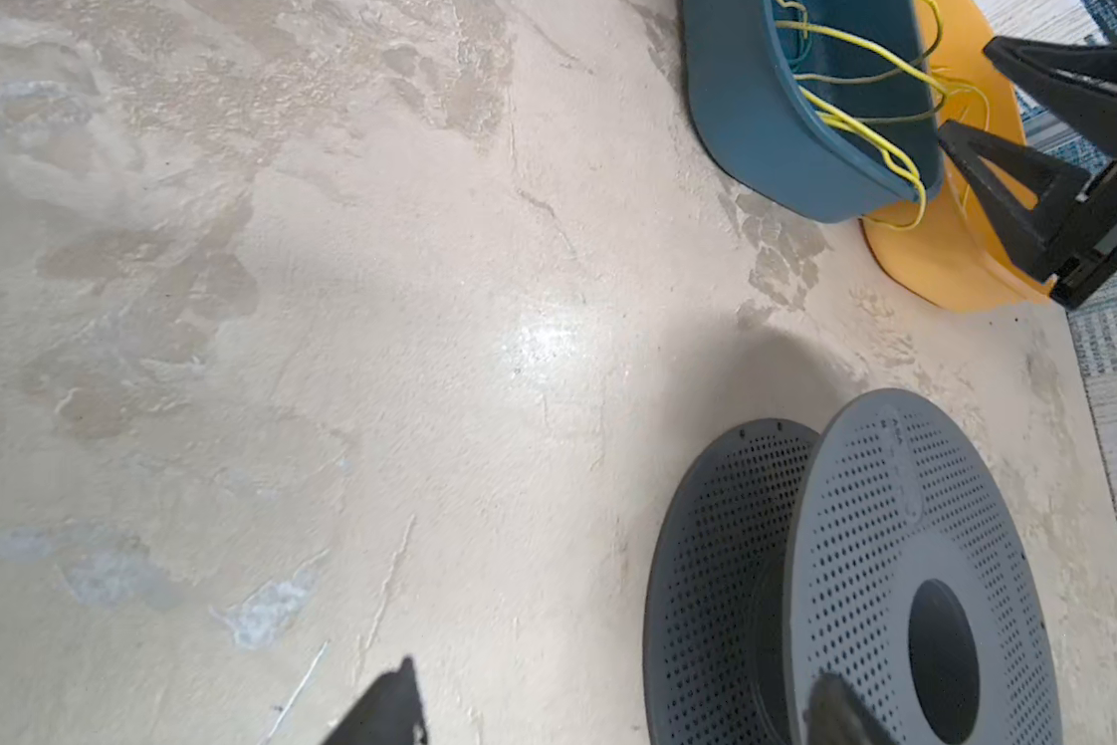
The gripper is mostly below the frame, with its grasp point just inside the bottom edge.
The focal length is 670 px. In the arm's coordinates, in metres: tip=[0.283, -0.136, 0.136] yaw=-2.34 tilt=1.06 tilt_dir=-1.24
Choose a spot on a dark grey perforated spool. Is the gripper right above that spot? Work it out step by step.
Dark grey perforated spool: pixel (906, 544)
Where the gripper would land: (319, 692)
Error right in the picture: about 0.192 m
Error up in the picture: about 0.044 m
Picture right, in the arm's axes = (cos(yaw), sin(yaw)) = (cos(-2.34), sin(-2.34)) = (-0.696, -0.718)
Picture up, in the arm's axes = (-sin(yaw), cos(yaw)) = (0.718, -0.696)
Move = error right * picture right + error up * picture up = 0.192 * (-0.696, -0.718) + 0.044 * (0.718, -0.696) = (-0.102, -0.168) m
New position = tip + move = (0.283, -0.136) + (-0.102, -0.168) = (0.181, -0.304) m
Length of the move = sqrt((-0.102)^2 + (-0.168)^2) = 0.197 m
Lined up (within 0.02 m)? 0.197 >= 0.02, so no
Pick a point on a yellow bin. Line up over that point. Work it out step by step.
Yellow bin: pixel (946, 258)
Where the gripper would land: (319, 692)
Error right in the picture: about 0.324 m
Error up in the picture: about 0.218 m
Picture right, in the arm's axes = (cos(yaw), sin(yaw)) = (cos(-2.34), sin(-2.34)) = (-0.696, -0.718)
Picture up, in the arm's axes = (-sin(yaw), cos(yaw)) = (0.718, -0.696)
Move = error right * picture right + error up * picture up = 0.324 * (-0.696, -0.718) + 0.218 * (0.718, -0.696) = (-0.069, -0.384) m
New position = tip + move = (0.283, -0.136) + (-0.069, -0.384) = (0.214, -0.520) m
Length of the move = sqrt((-0.069)^2 + (-0.384)^2) = 0.390 m
Lined up before the move (within 0.02 m)? 0.390 >= 0.02, so no
